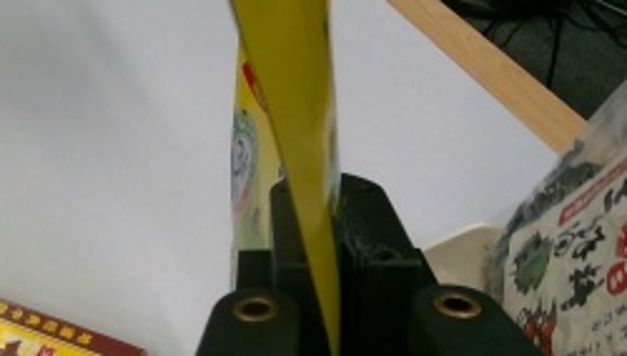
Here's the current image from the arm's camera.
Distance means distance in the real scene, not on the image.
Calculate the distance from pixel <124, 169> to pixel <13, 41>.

around 18.9 centimetres

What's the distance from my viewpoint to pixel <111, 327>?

around 32.0 centimetres

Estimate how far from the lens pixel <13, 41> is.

around 47.0 centimetres

